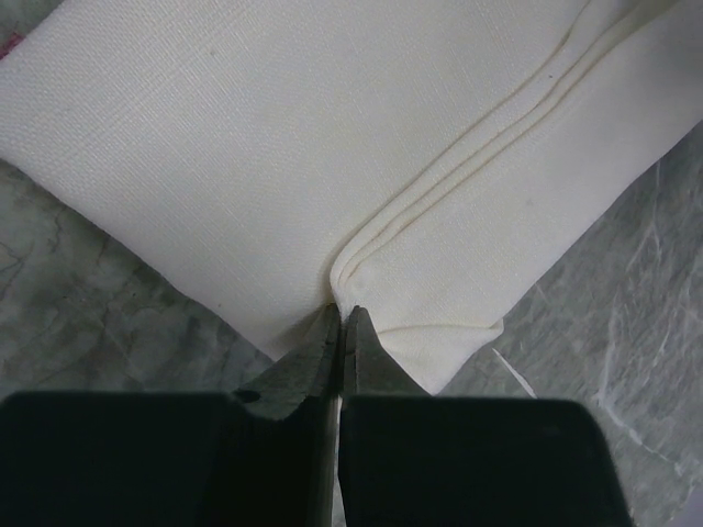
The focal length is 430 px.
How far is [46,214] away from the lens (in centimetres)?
11.4

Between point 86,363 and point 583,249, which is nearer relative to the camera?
point 86,363

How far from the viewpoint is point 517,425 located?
32 millimetres

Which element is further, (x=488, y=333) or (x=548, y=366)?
(x=548, y=366)

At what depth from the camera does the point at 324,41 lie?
0.393 ft

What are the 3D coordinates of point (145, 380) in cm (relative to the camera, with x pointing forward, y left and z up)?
(14.1, 7.1, -3.9)

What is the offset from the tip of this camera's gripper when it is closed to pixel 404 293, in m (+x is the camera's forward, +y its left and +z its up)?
(0.008, -0.022, 0.007)

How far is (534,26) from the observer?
14.6 cm

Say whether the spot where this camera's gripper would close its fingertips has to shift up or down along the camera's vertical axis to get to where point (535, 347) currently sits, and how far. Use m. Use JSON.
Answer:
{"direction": "down", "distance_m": 0.027}

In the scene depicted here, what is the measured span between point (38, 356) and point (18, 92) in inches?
2.90

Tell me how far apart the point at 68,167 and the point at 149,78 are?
0.030 metres

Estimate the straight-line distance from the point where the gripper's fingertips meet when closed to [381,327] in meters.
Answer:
0.018

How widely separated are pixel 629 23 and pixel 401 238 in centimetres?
12.0

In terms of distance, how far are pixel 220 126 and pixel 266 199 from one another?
24mm

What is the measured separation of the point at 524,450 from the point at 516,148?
0.146 meters

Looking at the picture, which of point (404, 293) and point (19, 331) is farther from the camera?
point (404, 293)

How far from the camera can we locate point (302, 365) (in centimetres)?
9.1

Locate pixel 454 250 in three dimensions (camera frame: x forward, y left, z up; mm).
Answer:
(160, -35, 4)

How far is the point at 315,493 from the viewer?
0.067 metres

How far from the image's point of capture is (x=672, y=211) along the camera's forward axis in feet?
0.770

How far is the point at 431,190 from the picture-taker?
5.93 inches

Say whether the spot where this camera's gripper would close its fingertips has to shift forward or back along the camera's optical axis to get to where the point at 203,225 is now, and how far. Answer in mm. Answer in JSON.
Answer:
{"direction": "back", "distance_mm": 26}

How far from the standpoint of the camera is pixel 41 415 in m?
0.032

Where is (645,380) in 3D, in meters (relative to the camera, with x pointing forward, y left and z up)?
(0.290, -0.194, -0.081)

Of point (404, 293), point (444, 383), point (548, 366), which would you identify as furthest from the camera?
point (548, 366)

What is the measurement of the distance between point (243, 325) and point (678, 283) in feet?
0.871

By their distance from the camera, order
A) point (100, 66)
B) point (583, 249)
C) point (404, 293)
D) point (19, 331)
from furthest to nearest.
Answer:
1. point (583, 249)
2. point (404, 293)
3. point (19, 331)
4. point (100, 66)
